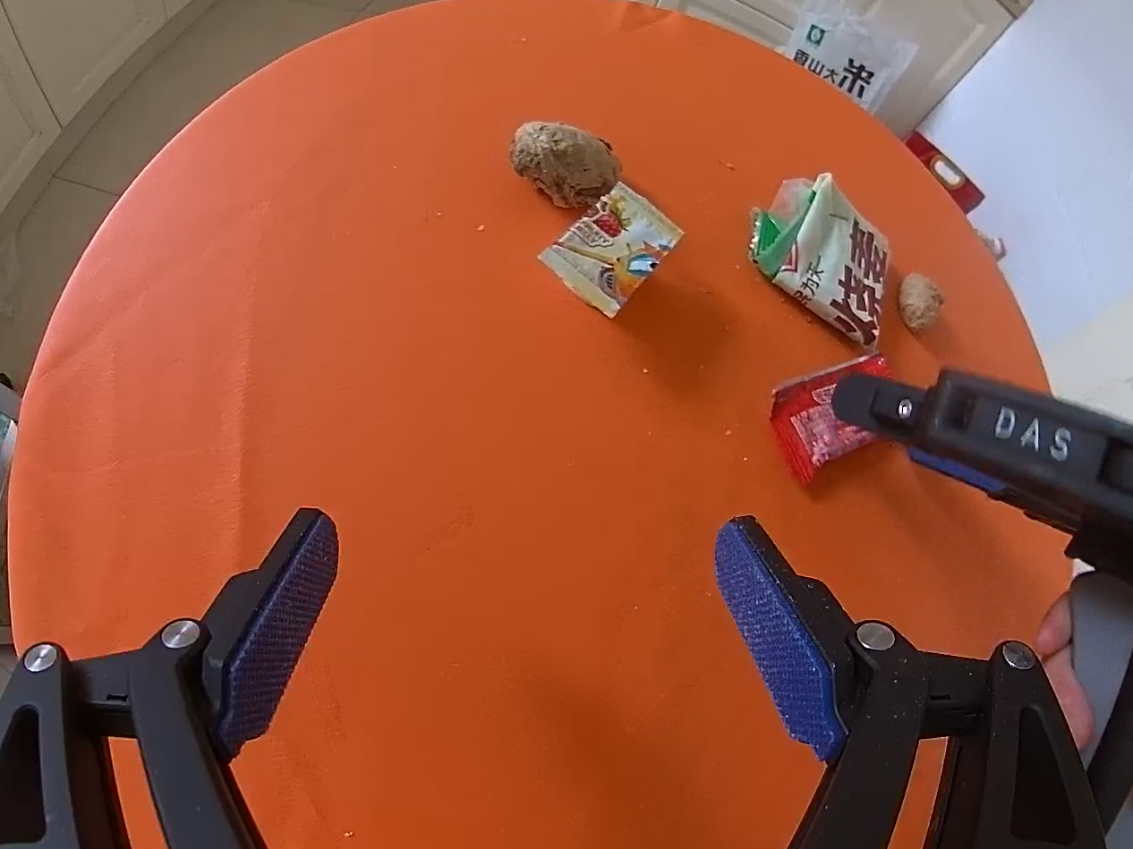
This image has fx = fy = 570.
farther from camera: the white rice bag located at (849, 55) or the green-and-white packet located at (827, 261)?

white rice bag

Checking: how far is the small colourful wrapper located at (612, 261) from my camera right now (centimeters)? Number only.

22.0

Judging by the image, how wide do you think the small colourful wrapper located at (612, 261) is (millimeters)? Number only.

36

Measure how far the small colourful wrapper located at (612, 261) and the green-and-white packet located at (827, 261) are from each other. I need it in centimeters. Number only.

12.5

